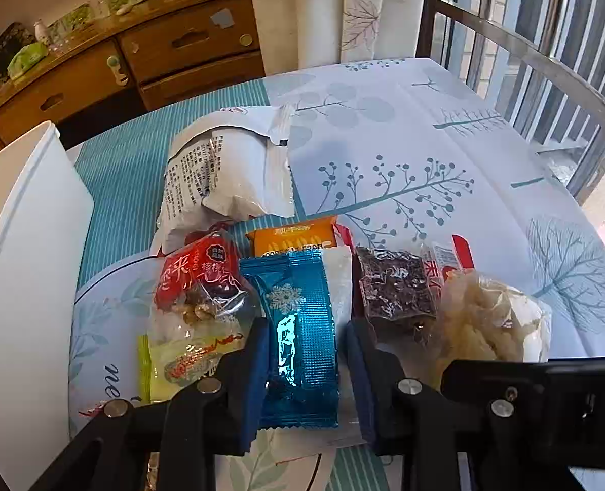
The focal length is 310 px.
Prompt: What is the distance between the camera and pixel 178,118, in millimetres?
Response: 286

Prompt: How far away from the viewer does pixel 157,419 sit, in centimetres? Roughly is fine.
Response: 7

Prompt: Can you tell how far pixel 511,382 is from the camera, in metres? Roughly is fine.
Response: 0.07

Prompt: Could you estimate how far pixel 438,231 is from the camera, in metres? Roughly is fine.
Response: 0.18

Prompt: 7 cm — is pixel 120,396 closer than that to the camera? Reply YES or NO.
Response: NO

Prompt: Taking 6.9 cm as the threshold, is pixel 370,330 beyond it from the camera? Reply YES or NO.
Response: YES

